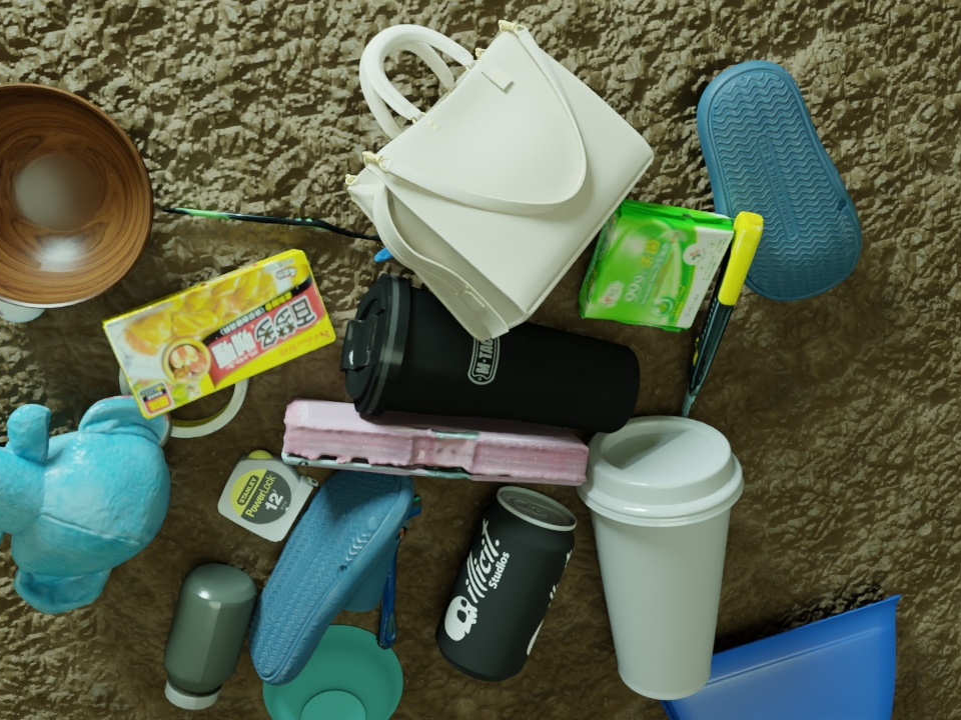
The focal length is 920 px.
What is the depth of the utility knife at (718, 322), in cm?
73.9
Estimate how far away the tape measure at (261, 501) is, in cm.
74.5
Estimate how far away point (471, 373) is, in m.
0.655
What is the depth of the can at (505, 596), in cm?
76.5
